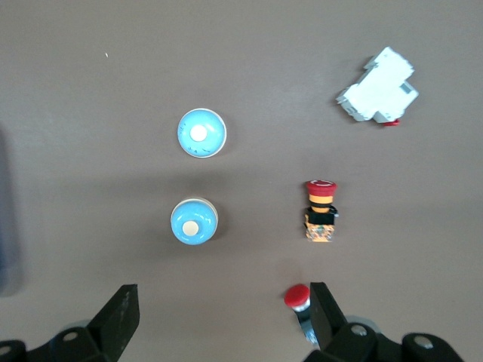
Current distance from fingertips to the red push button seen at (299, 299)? Close to 26.5 centimeters.
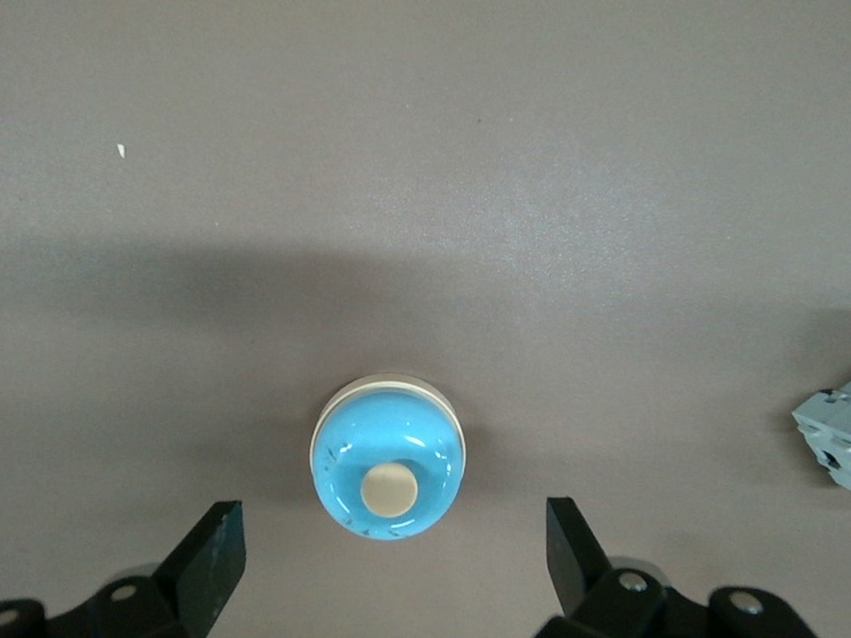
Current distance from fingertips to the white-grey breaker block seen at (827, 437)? Close to 18.3 centimeters.
